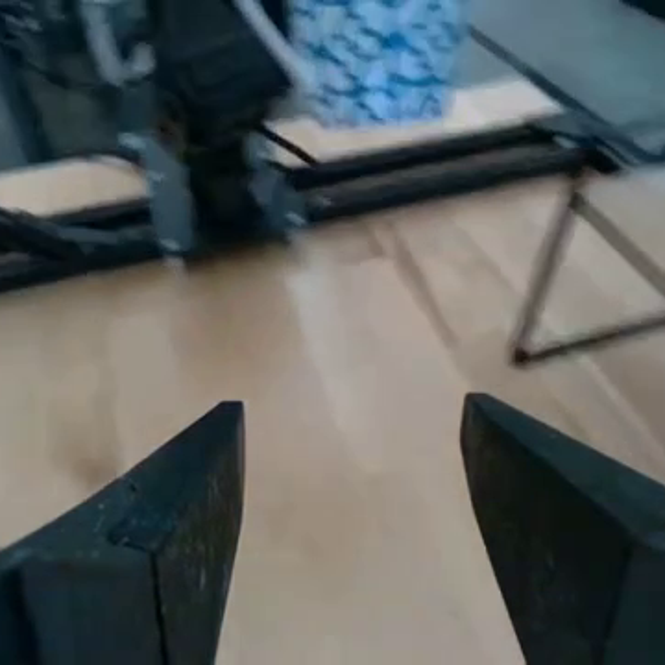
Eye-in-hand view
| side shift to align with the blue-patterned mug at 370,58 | right by 2.4 cm |
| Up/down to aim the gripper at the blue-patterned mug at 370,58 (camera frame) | up |
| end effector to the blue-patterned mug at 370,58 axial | 20.5 cm |
